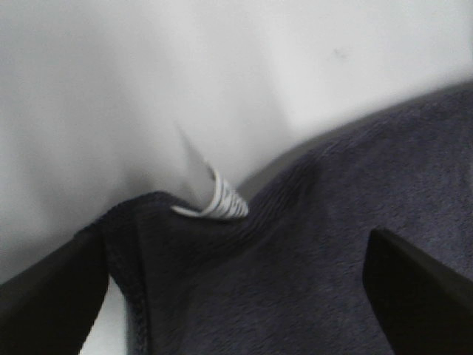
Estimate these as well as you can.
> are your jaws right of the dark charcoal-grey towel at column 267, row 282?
No.
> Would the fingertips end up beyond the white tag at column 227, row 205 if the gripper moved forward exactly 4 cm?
Yes.
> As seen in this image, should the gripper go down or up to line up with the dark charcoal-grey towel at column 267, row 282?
Down.
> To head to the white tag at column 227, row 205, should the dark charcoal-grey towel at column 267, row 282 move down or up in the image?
Up.
